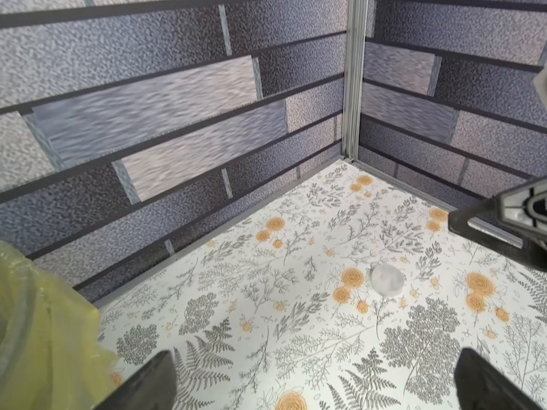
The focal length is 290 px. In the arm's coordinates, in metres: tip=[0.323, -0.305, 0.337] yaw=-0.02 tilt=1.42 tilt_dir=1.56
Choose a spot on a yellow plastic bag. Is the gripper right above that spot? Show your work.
Yellow plastic bag: at (7, 366)
Going straight down, the gripper lands: below the image
Error right in the image ≈ -0.161 m
Error up in the image ≈ 0.026 m
Image right, in the arm's axes = (cos(yaw), sin(yaw)) = (cos(-0.02), sin(-0.02)) = (1.000, -0.020)
Image up, in the arm's axes = (-sin(yaw), cos(yaw)) = (0.020, 1.000)
Move = error right × image right + error up × image up = -0.161 × (1.000, -0.020) + 0.026 × (0.020, 1.000) = (-0.160, 0.029) m
Goal = tip + move = (0.323, -0.305) + (-0.160, 0.029) = (0.163, -0.276) m
Distance to move = √((-0.160)² + 0.029²) = 0.163 m
Lined up (within 0.02 m)? 0.163 ≥ 0.02, so no
